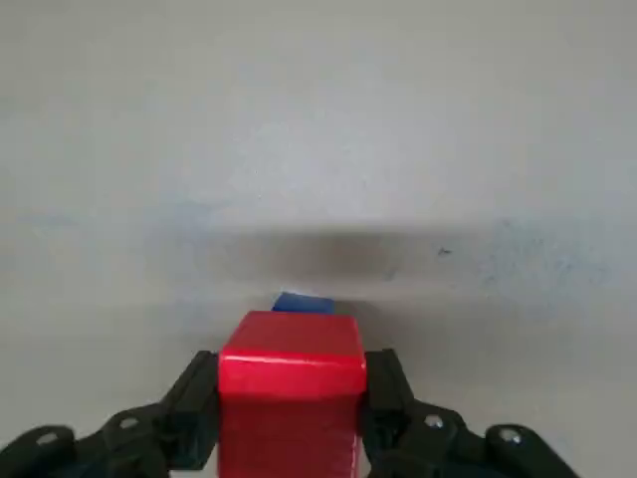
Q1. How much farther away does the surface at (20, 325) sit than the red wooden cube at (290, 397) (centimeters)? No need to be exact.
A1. 12

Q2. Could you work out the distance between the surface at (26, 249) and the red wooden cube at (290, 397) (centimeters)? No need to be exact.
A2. 21

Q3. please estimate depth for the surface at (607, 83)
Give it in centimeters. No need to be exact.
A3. 21

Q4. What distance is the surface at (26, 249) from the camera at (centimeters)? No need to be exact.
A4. 23

